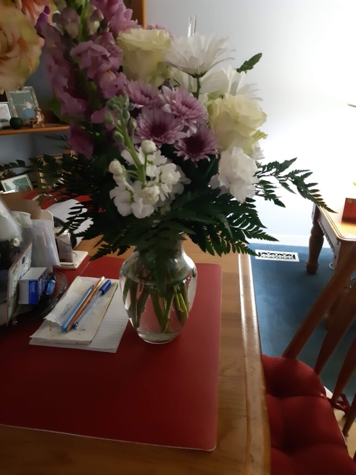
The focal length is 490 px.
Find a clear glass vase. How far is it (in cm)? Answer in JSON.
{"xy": [159, 292], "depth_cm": 81.4}
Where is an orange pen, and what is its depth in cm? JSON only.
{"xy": [84, 304], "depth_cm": 94.9}
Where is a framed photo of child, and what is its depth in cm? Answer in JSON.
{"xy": [22, 103], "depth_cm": 177.6}
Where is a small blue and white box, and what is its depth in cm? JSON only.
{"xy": [32, 285], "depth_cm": 90.3}
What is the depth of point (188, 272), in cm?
85.3
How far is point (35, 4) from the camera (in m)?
0.674
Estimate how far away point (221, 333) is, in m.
0.918
